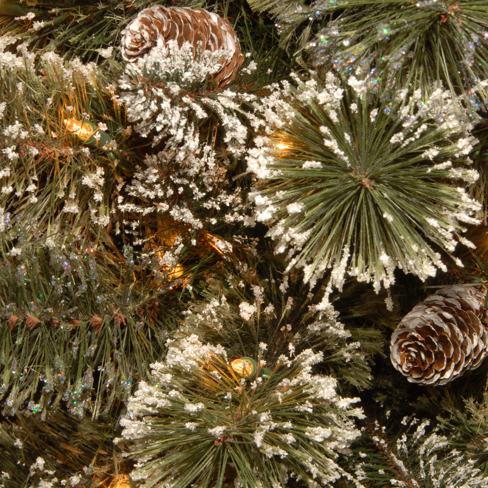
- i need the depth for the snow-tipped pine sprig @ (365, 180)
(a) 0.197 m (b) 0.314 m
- (b)
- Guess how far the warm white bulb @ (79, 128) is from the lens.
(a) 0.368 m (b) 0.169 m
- (a)
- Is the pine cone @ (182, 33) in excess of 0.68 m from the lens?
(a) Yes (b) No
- (b)
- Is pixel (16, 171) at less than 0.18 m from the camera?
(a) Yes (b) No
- (b)
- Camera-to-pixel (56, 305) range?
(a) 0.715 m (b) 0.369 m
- (b)
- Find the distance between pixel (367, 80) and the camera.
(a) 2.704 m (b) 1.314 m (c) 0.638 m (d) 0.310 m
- (d)
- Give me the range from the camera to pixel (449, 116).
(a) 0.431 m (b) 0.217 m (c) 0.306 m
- (c)
